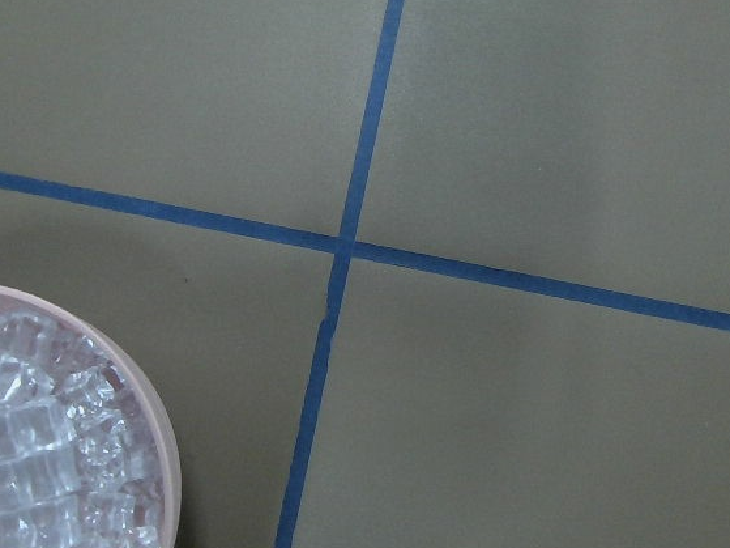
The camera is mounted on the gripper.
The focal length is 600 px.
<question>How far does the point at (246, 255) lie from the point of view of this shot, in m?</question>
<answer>0.364</answer>
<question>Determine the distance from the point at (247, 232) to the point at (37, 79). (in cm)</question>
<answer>16.5</answer>
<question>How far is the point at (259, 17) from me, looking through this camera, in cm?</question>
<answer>37.8</answer>
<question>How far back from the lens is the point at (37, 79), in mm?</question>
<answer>375</answer>
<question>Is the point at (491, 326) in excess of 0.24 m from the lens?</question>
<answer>Yep.</answer>
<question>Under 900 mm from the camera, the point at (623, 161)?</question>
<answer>Yep.</answer>
